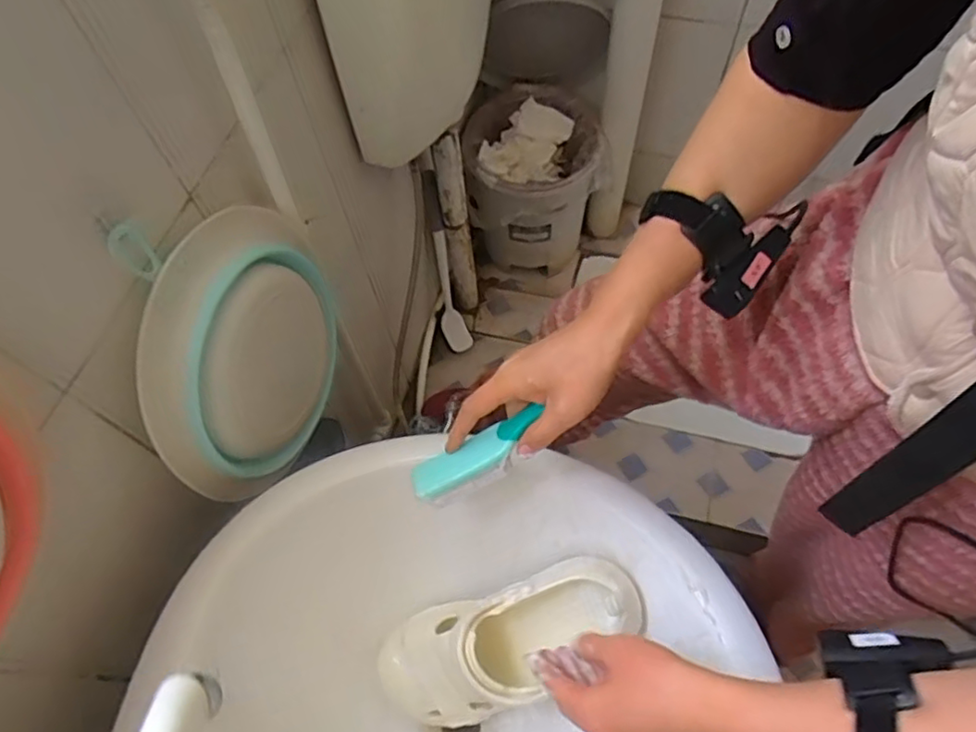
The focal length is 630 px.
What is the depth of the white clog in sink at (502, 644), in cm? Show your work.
Endpoints: (385, 691), (643, 603)
Physical size ≈ 24.2 cm
Size in the image = √((643 - 385)² + (691 - 603)²) = 273 px
Distance = focal length · physical size / size in the image = 630 · 24.2 / 273 = 55.8 cm
